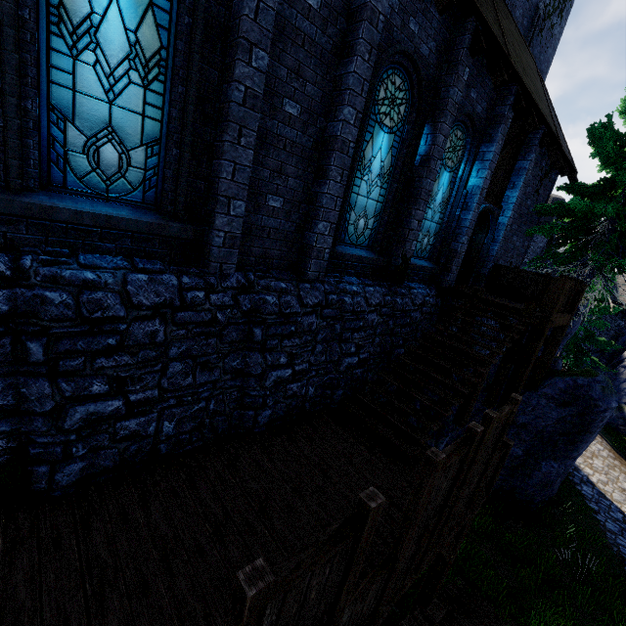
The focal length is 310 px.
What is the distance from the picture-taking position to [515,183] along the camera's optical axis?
11.3m

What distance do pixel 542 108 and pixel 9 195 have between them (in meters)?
14.5

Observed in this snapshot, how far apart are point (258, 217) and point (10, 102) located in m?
3.17

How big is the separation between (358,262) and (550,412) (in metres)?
9.18

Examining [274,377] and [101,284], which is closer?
[101,284]

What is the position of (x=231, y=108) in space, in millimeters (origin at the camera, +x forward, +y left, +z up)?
(4215, 1100, 2759)

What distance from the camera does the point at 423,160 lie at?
7508 millimetres

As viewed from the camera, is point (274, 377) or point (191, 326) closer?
point (191, 326)

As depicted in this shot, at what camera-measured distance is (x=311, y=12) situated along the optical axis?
485 cm

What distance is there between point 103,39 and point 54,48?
1.70 feet

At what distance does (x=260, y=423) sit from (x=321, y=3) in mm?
7099

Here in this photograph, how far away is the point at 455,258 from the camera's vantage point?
9.95 metres

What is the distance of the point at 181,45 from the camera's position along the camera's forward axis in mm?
3961

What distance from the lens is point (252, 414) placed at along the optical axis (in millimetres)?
5867

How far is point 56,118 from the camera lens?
3533 millimetres

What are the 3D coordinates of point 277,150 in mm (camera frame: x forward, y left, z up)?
(5273, 602, 2744)

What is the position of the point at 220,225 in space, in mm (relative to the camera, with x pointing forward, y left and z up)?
(4652, 1374, 1301)

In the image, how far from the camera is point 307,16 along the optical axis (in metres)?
4.83

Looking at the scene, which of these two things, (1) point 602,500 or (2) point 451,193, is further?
(1) point 602,500

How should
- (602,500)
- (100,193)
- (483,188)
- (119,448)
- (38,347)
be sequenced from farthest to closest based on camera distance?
(602,500)
(483,188)
(119,448)
(100,193)
(38,347)

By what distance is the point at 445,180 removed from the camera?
29.2ft

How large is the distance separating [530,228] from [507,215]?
288cm

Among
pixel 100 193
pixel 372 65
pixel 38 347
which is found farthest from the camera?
pixel 372 65
